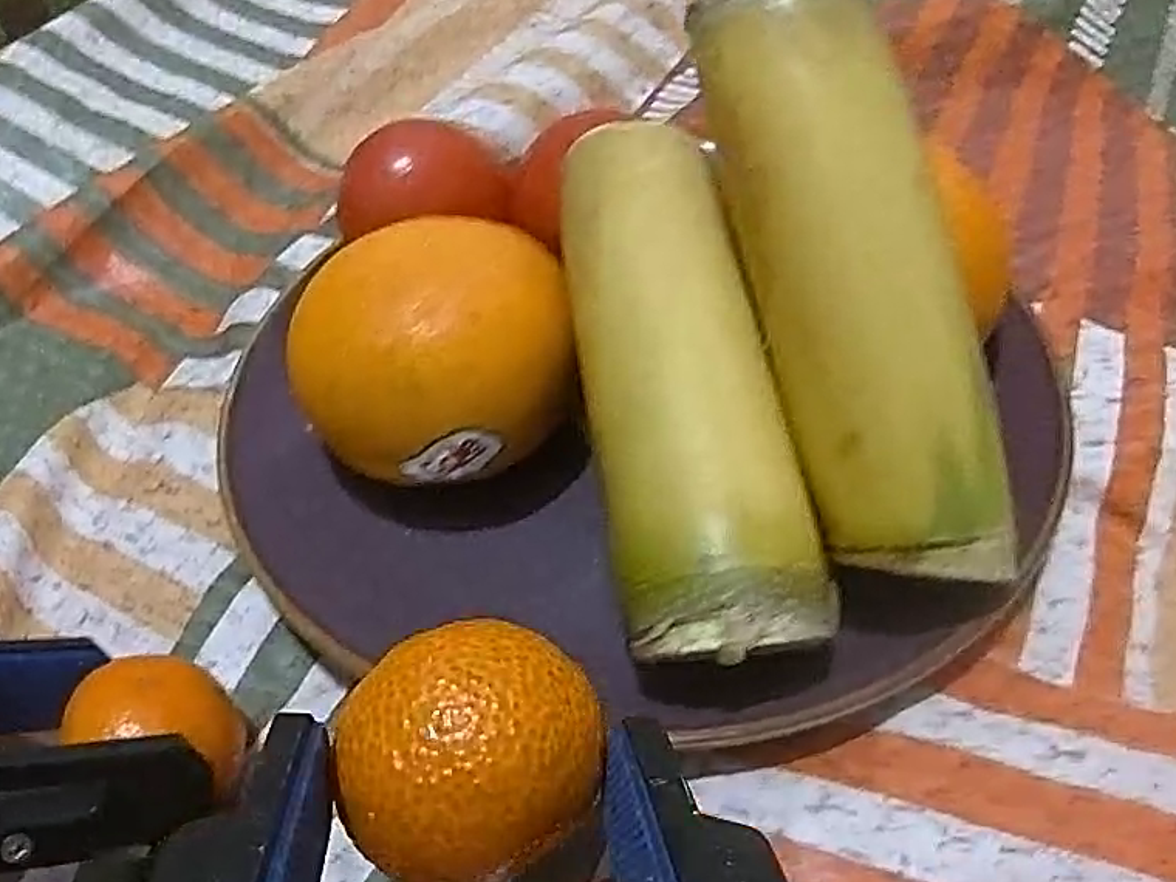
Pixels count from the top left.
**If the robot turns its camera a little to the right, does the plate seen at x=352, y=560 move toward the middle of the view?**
no

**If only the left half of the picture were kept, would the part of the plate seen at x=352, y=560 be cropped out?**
no

